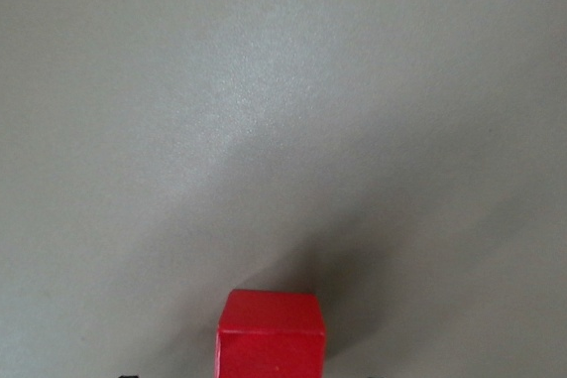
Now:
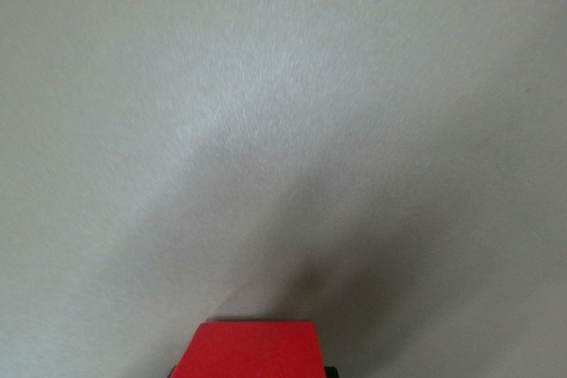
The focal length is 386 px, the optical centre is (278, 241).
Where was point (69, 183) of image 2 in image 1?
[131, 170]
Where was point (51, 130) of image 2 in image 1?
[120, 127]
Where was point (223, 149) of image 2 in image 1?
[255, 154]
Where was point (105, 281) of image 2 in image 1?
[152, 250]
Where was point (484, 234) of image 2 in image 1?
[452, 238]
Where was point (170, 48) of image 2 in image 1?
[221, 71]
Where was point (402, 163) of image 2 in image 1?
[394, 177]
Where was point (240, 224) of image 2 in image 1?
[263, 214]
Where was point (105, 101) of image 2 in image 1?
[166, 108]
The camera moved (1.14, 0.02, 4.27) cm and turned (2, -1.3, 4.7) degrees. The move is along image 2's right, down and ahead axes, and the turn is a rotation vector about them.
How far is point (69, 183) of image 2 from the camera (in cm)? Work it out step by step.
In image 1: (131, 170)
Lens distortion: small
With the camera's turn undone = (131, 170) rotated by (-2, 1.3, -4.7) degrees = (137, 196)
Shift in x = 137 − 69 = 68 px
Pixels from centre = 137 − 278 = -141 px
Depth = (focal length × move right − pixels from centre × move ahead) ÷ shift = (386 × 1.14 − (-141) × 4.27) ÷ 68 = (440.04 − (-602.07)) ÷ 68 = 1042.11 ÷ 68 = 15.3 cm
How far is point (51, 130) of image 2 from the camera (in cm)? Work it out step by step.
In image 1: (120, 127)
Lens distortion: small
With the camera's turn undone = (120, 127) rotated by (-2, 1.3, -4.7) degrees = (123, 155)
Shift in x = 123 − 51 = 72 px
Pixels from centre = 123 − 278 = -155 px
Depth = (focal length × move right − pixels from centre × move ahead) ÷ shift = (386 × 1.14 − (-155) × 4.27) ÷ 72 = (440.04 − (-661.85)) ÷ 72 = 1101.89 ÷ 72 = 15.3 cm
